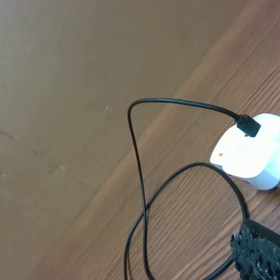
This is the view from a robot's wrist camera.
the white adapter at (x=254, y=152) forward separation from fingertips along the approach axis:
14.3 cm
